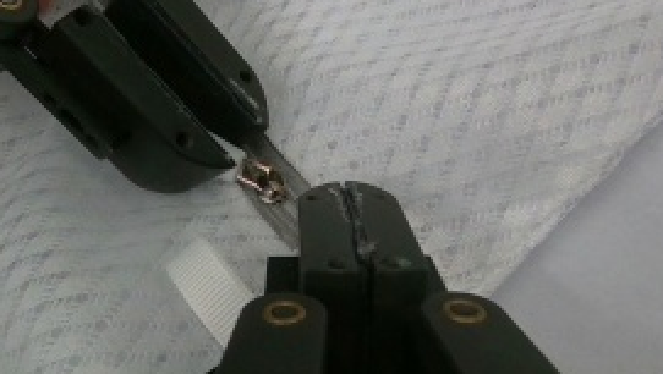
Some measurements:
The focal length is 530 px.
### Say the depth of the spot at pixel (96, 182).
13.2 cm.

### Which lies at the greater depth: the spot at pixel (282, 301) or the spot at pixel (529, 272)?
The spot at pixel (529, 272).

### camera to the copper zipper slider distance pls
12.4 cm.

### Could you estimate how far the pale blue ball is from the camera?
Not in view.

